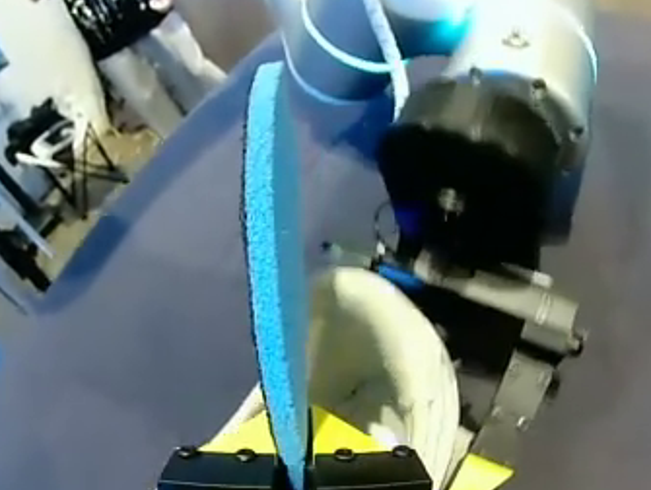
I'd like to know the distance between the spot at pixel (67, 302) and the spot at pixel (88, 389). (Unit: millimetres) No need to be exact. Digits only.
116
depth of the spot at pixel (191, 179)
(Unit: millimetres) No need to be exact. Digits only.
405
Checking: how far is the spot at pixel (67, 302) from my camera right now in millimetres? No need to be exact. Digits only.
334
